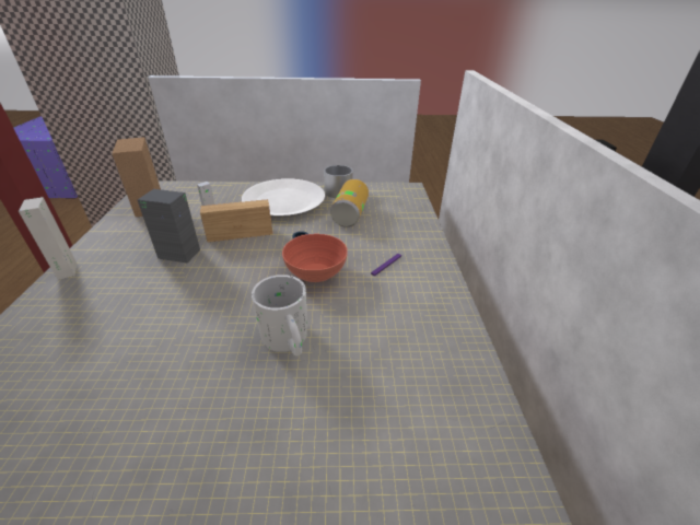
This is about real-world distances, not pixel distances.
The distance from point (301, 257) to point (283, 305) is 15.1 cm.
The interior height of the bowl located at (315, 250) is 4.8 cm.
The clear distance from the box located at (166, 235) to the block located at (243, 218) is 2.9 cm.
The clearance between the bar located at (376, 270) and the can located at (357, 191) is 12.8 cm.
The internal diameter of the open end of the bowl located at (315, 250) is 11.2 cm.
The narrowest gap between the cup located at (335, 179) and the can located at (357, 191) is 2.1 cm.
